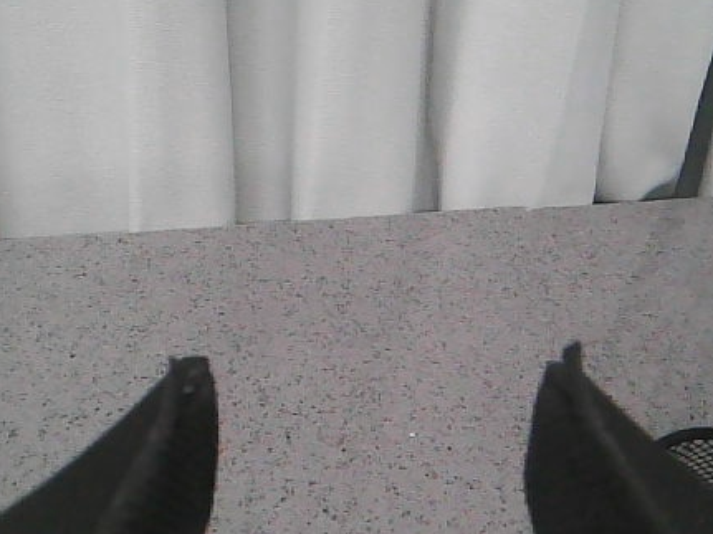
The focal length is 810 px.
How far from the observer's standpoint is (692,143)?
0.682m

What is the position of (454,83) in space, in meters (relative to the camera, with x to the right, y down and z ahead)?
(0.068, -0.128, 0.557)

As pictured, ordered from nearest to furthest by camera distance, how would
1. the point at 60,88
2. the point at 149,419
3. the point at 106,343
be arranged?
the point at 149,419 → the point at 106,343 → the point at 60,88

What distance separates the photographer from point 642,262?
1.921ft

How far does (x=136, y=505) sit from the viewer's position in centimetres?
7.9

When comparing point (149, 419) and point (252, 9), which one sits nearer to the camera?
point (149, 419)

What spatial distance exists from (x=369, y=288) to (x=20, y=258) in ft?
0.711

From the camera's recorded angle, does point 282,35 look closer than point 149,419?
No

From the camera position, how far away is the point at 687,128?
2.185 feet

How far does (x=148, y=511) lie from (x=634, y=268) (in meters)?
0.540

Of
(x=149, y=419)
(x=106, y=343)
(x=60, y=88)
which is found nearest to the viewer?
(x=149, y=419)

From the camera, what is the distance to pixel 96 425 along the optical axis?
1.388 ft

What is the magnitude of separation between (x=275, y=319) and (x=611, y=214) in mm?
290

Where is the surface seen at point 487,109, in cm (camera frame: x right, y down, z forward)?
(9.2, -11.0, 56.3)

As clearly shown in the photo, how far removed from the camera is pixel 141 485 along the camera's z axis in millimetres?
82

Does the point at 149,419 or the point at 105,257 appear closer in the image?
the point at 149,419

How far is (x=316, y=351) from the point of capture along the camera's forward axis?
18.88 inches

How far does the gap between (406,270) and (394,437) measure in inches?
5.56

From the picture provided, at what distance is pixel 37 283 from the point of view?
49.8 cm

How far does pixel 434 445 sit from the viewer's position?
1.427 feet

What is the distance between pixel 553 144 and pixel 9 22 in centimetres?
36.9

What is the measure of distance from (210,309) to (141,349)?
0.049m

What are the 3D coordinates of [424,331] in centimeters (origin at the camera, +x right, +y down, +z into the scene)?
(4.1, 3.9, 50.2)
